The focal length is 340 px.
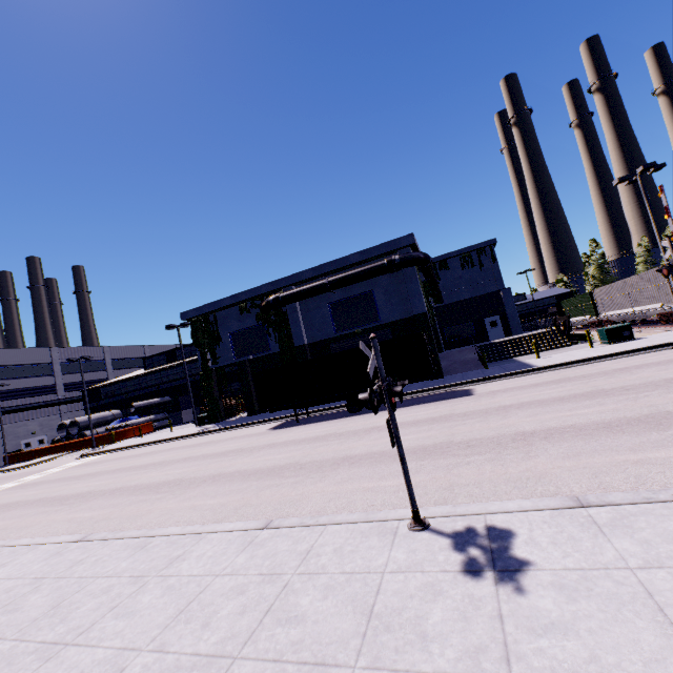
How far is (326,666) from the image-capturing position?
118 inches

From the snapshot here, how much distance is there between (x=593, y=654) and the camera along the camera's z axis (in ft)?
8.37

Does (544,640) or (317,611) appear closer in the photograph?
(544,640)

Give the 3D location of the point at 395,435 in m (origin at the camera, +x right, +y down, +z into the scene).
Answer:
(0.89, 1.49, 5.04)

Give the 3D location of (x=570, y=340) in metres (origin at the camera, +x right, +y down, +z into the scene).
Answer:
(20.31, 0.32, 29.20)

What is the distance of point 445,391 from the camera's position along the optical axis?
19250 millimetres

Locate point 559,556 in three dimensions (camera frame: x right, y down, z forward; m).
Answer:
(2.43, 2.40, 3.66)

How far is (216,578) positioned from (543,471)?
19.4 feet

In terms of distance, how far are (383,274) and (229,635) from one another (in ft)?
76.2

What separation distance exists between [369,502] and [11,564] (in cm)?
788

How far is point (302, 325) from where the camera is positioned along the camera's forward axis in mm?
28125

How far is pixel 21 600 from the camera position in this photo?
18.1 feet

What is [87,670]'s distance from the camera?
361 cm

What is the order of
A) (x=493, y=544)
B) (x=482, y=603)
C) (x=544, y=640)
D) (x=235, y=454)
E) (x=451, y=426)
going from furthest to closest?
(x=235, y=454) > (x=451, y=426) > (x=493, y=544) > (x=482, y=603) > (x=544, y=640)

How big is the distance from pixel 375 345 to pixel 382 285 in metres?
21.6

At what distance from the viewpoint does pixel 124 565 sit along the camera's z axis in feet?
19.5

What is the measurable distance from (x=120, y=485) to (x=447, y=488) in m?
14.1

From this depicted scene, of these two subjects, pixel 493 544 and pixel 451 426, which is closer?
pixel 493 544

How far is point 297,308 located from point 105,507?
19.1m

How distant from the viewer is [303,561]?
15.6 ft

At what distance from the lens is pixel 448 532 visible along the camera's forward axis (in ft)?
15.1

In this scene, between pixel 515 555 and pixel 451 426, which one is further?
pixel 451 426

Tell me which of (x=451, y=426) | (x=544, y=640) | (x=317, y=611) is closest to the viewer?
(x=544, y=640)
